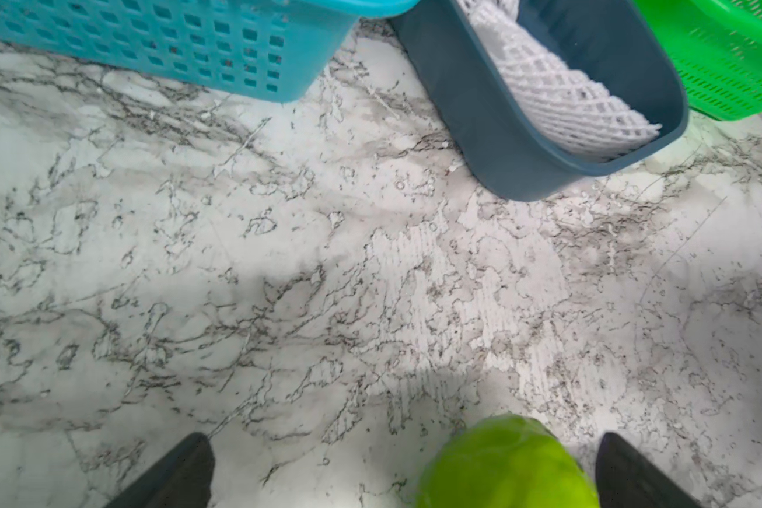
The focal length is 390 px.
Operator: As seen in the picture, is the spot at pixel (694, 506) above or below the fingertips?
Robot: In the picture, the spot at pixel (694, 506) is below the fingertips.
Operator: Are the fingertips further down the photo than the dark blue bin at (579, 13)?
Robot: Yes.
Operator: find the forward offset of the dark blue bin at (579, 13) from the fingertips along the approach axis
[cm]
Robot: About 26.9 centimeters along the axis.
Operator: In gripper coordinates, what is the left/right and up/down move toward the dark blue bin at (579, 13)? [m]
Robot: Move 0.139 meters right and 0.092 meters up.
